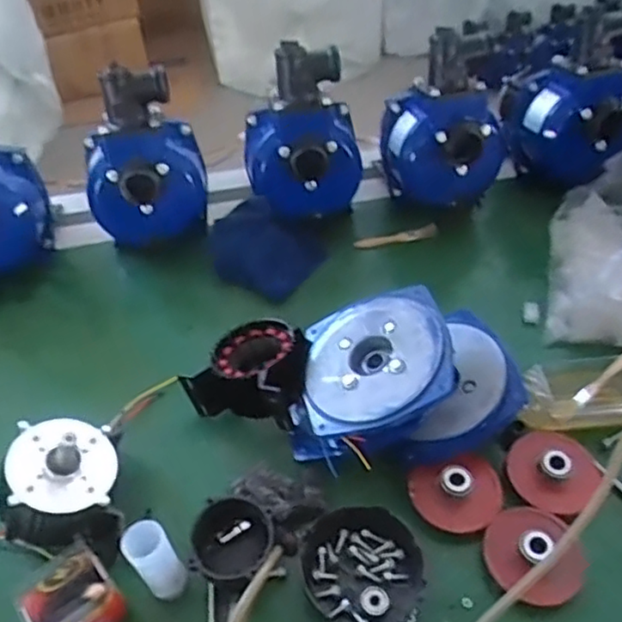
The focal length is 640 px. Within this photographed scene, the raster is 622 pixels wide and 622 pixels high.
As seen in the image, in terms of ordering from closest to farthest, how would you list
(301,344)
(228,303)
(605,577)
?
(605,577), (301,344), (228,303)

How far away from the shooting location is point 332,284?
1.193m

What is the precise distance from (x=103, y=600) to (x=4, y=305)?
25.27 inches

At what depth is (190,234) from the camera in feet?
3.823

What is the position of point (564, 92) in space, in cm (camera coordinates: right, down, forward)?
(47.3, -40.9, 120.5)

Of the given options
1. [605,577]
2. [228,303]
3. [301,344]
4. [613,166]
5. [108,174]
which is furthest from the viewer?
[613,166]

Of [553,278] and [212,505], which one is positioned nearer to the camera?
[212,505]

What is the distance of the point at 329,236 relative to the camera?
1.180m

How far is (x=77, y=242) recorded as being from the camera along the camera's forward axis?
120.5cm

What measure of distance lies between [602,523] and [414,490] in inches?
9.37

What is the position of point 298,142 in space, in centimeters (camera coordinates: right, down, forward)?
(-2.1, -28.4, 108.5)

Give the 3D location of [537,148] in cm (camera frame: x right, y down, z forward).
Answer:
(45.4, -32.6, 129.3)

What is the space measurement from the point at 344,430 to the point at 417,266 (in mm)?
498

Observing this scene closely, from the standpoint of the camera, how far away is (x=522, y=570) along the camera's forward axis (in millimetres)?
741

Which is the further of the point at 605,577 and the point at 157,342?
the point at 157,342

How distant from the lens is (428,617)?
749 millimetres

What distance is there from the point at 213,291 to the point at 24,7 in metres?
2.023

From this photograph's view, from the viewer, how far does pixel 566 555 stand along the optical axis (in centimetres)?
76.7

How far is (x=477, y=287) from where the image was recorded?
114.5 centimetres

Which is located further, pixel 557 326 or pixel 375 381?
pixel 557 326

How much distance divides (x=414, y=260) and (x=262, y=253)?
0.305m

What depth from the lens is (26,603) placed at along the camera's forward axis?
717mm

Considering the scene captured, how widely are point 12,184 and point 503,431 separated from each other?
2.827 ft
